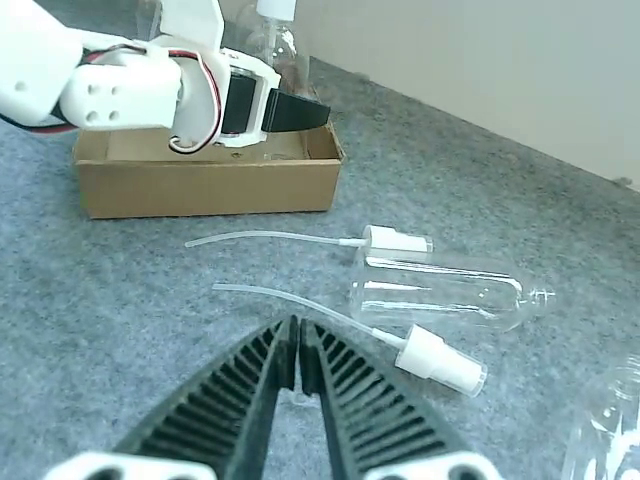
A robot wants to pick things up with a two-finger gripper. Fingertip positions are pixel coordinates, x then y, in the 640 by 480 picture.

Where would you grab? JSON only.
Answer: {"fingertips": [[384, 222], [402, 289]]}

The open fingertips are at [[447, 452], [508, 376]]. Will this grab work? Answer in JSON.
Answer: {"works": false, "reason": "slips"}

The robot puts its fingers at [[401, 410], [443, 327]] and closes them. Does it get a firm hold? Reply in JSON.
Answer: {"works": true}

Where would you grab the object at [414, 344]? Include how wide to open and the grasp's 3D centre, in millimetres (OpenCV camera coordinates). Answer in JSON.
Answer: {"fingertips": [[430, 405], [445, 341]], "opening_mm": 39, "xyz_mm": [54, 65, 225]}

